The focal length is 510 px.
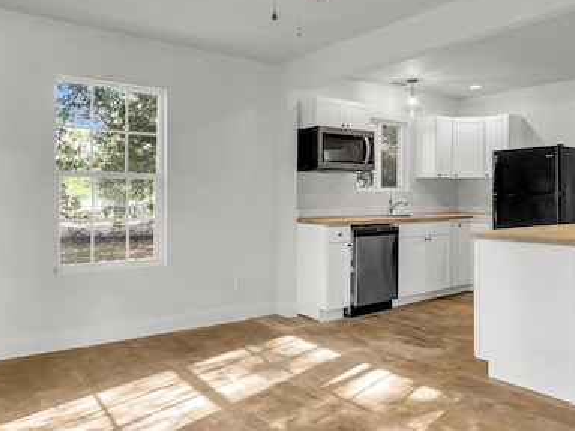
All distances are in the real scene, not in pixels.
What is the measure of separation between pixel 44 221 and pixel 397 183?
410 cm

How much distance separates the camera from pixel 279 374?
345 centimetres

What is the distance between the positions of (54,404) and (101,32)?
275 centimetres

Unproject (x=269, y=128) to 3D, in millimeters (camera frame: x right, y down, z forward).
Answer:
(-179, -874, 5025)

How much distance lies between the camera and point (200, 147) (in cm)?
457

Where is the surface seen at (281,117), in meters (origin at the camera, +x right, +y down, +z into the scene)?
(-0.06, -0.98, 5.04)

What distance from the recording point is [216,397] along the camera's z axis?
3083 mm

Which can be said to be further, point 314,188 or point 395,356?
point 314,188

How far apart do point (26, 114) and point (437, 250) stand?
4.23m

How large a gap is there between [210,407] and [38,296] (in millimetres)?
1759

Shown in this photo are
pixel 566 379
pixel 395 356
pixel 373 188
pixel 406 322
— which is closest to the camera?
pixel 566 379

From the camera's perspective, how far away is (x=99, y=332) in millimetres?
4120

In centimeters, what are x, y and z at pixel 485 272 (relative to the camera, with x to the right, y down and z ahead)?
(130, 37, 337)

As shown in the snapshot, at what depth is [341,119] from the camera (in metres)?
5.25

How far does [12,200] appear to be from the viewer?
371 cm

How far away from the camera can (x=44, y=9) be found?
141 inches

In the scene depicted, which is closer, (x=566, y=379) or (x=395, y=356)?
(x=566, y=379)

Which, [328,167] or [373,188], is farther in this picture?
[373,188]

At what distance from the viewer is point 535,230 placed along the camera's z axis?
3.45 m

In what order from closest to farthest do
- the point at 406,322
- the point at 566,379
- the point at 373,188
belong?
1. the point at 566,379
2. the point at 406,322
3. the point at 373,188

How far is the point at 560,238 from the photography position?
9.46 feet

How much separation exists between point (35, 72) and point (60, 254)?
54.8 inches

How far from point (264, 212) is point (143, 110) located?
4.97ft
